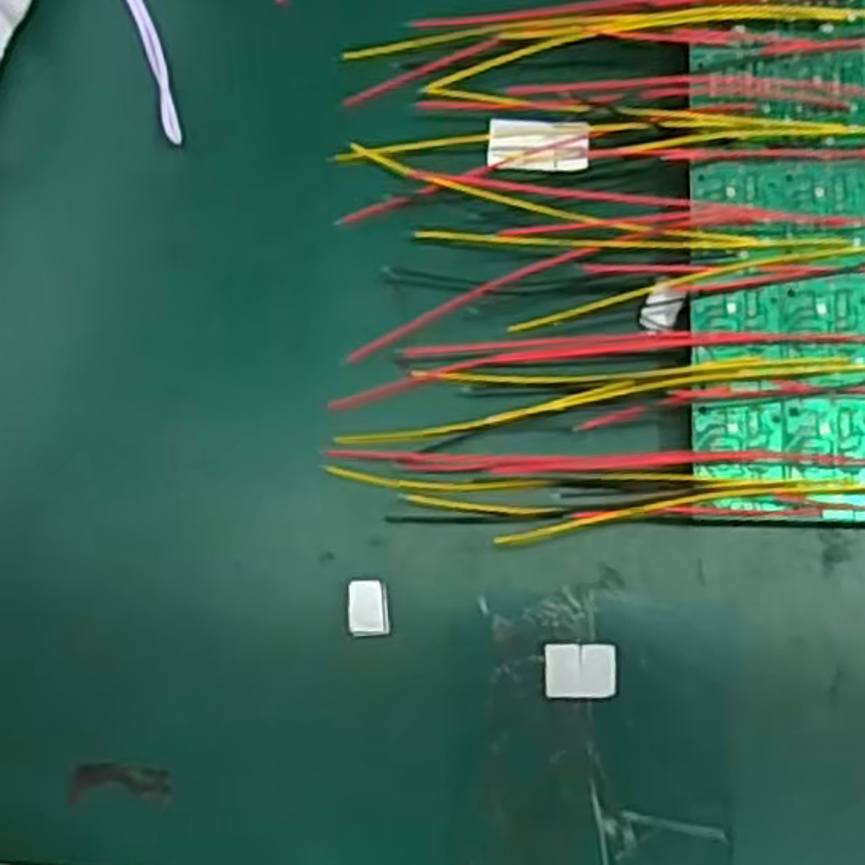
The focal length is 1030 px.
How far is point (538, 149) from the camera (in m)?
0.31
